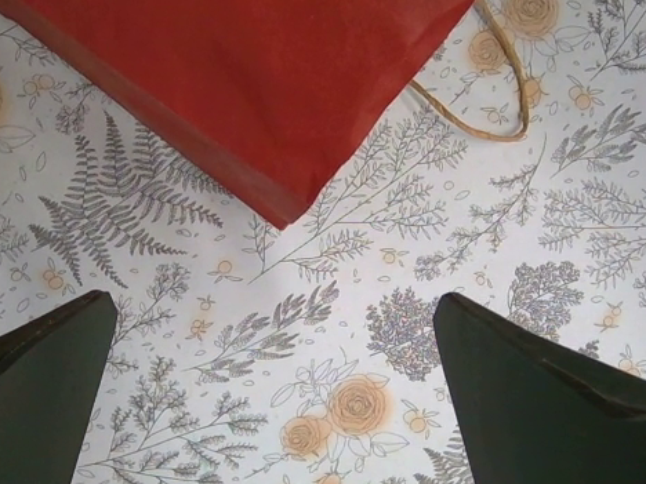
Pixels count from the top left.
depth at the surface at <619, 11> (millimetres): 375
3D distance between the surface at <330, 422> and the surface at <619, 11> (millimetres): 340
the surface at <516, 316> depth value (millimetres): 374
